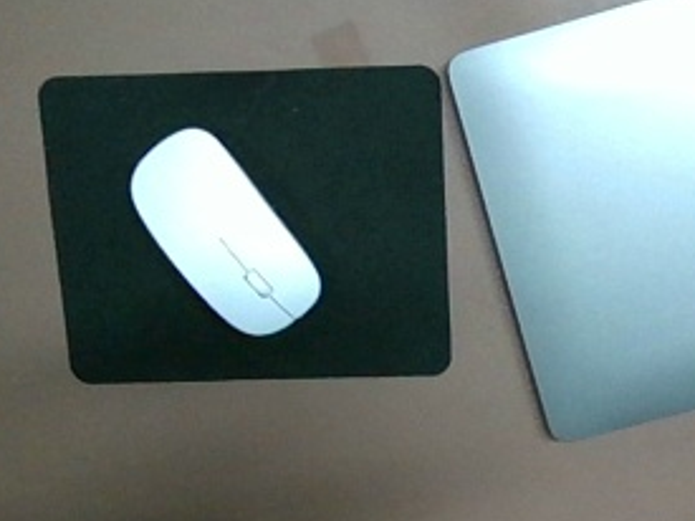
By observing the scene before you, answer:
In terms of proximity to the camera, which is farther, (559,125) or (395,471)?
(395,471)

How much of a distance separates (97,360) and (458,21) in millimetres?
264

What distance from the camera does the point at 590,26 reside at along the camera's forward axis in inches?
18.99

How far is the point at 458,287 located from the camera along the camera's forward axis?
1.695 ft

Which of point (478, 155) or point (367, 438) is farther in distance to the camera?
point (367, 438)

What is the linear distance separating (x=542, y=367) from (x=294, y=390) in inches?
5.31

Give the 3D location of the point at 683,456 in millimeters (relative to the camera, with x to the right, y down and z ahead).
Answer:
(184, 107, 511)

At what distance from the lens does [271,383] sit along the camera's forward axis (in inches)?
21.30

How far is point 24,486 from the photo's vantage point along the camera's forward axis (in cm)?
57.2

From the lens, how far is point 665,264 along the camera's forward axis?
493 millimetres

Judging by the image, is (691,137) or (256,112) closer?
(691,137)

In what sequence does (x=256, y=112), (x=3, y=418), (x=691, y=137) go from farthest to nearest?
1. (x=3, y=418)
2. (x=256, y=112)
3. (x=691, y=137)

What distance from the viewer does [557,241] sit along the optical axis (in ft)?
1.640

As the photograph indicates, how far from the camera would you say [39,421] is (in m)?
0.564

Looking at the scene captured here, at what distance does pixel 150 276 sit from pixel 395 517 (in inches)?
7.32

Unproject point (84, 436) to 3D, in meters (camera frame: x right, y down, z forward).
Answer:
(-0.142, 0.098, 0.562)

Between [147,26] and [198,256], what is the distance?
11.9cm

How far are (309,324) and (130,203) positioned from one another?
0.112m

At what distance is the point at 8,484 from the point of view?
0.573m

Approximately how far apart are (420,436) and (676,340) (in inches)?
5.80

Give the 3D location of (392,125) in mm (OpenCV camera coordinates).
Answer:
(25, -69, 510)

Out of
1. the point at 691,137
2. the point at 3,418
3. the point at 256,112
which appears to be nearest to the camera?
the point at 691,137

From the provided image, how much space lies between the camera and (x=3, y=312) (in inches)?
21.95
